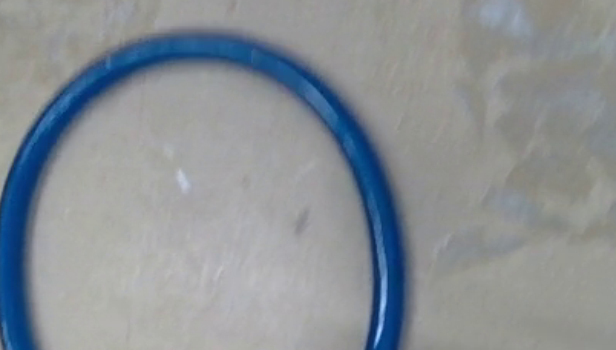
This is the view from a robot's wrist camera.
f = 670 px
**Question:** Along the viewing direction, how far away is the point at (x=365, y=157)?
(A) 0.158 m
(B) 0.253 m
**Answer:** B

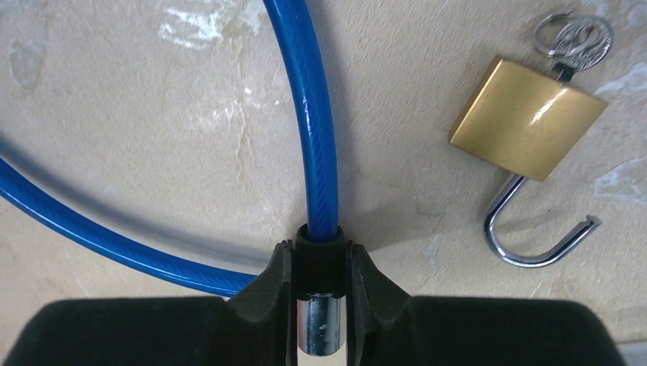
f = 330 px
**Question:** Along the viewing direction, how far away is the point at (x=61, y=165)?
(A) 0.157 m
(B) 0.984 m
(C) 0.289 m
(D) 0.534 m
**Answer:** A

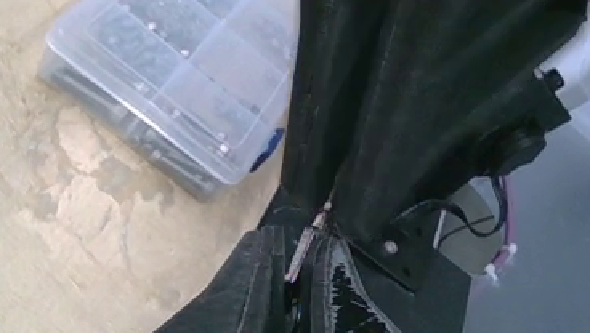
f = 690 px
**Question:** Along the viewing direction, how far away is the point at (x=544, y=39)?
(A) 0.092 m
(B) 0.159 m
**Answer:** B

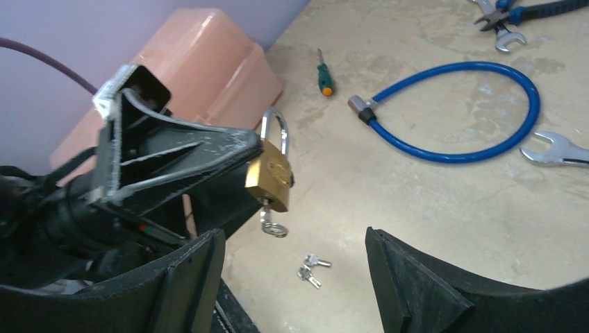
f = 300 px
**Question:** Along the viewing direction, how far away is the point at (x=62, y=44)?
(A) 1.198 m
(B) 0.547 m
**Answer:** B

